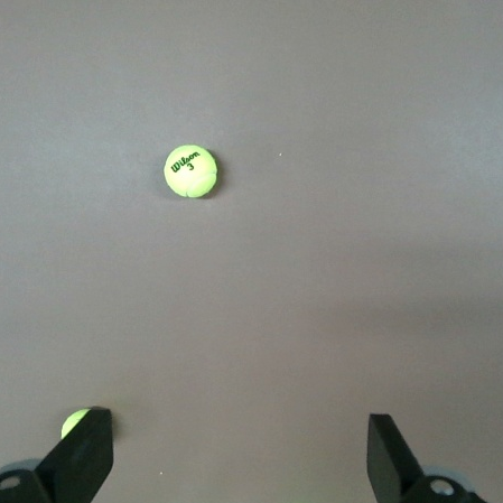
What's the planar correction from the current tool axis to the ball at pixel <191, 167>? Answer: left 8.7 centimetres, then up 16.1 centimetres
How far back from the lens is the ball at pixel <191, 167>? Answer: 54.4 centimetres
